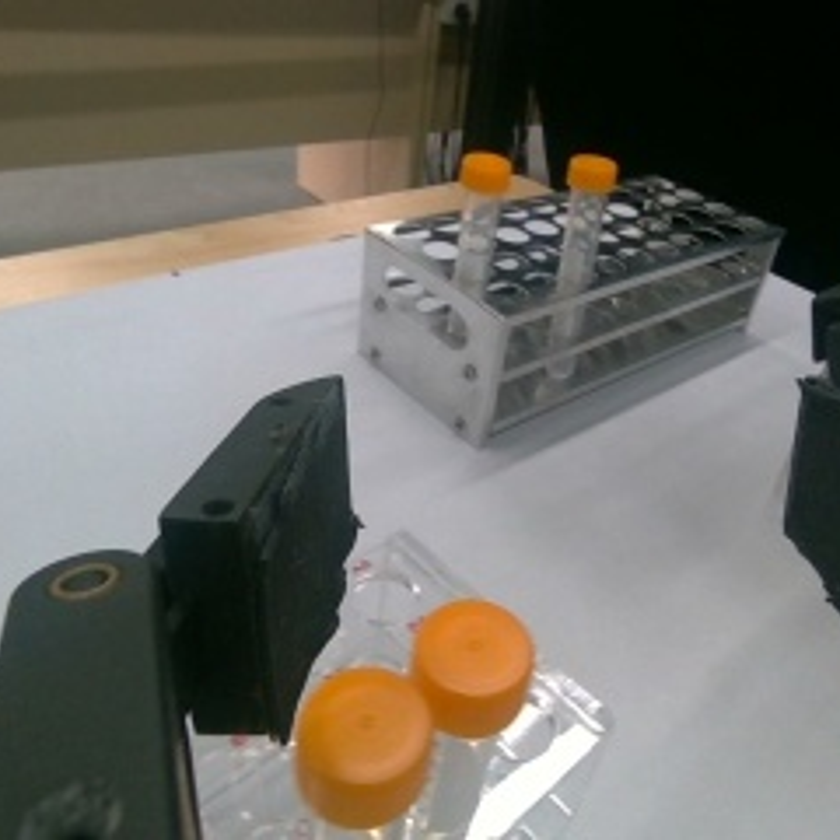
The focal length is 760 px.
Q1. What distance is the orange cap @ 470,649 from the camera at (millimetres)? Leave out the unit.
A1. 126

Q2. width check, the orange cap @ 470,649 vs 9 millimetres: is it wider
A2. yes

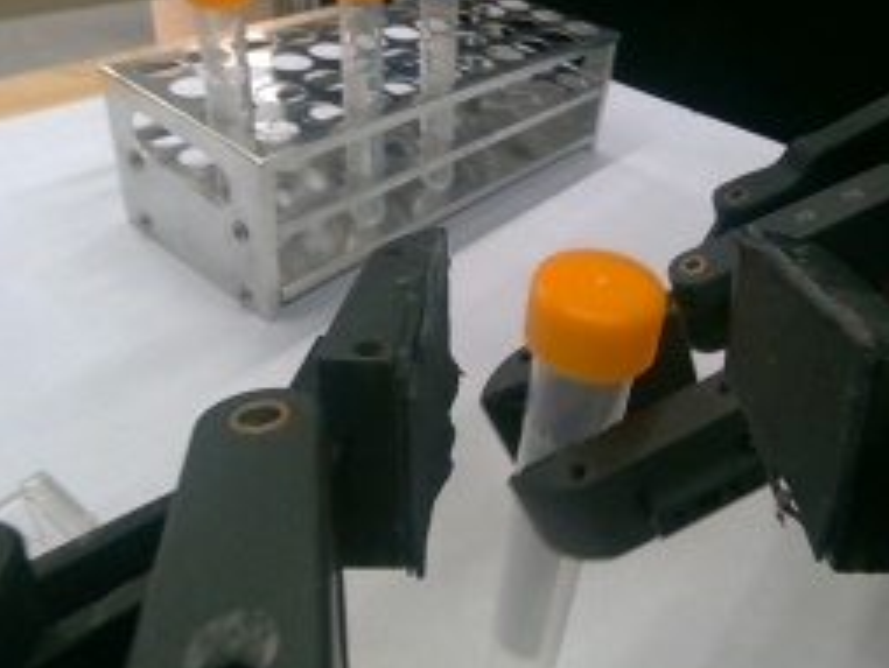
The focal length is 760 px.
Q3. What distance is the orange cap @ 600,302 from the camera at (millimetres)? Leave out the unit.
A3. 113

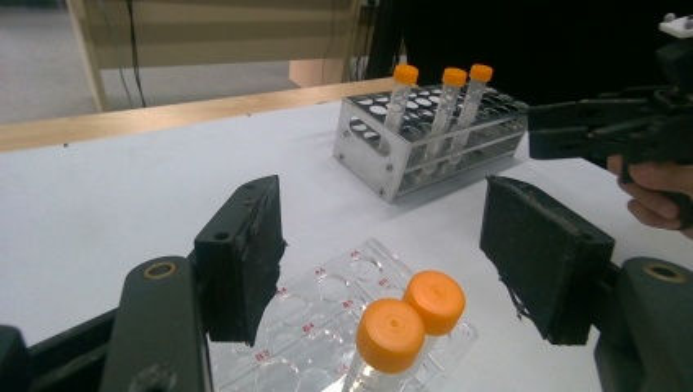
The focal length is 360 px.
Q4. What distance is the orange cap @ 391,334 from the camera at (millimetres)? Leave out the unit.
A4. 109

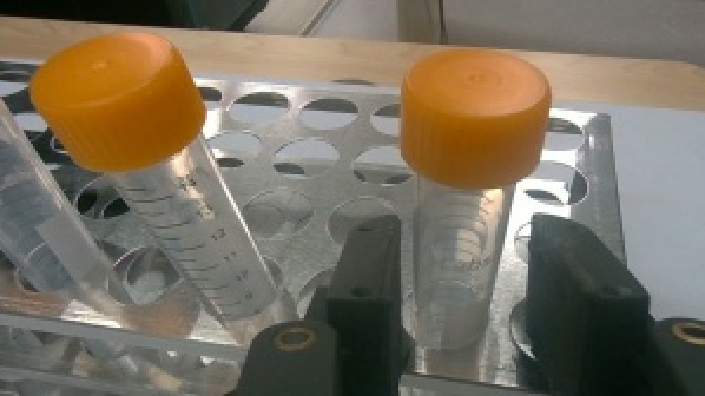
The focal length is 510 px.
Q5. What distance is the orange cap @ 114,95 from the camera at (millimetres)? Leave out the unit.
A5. 67

